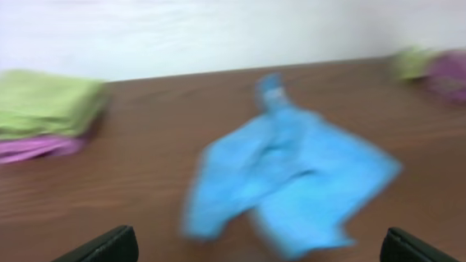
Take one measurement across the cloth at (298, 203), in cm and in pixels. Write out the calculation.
Actual size ≈ 22.0 cm
Edges: (214, 142), (352, 242)
Size in pixels = √((352 - 214)² + (242 - 142)²) = 170 px
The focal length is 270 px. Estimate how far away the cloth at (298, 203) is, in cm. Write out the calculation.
Depth = focal length · actual size / size in pixels = 270 · 22.0 / 170 = 34.9 cm
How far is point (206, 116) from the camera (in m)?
0.47
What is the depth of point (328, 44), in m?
0.68
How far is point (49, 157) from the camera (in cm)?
36.5
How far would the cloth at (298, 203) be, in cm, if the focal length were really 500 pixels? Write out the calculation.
Depth = focal length · actual size / size in pixels = 500 · 22.0 / 170 = 64.7 cm
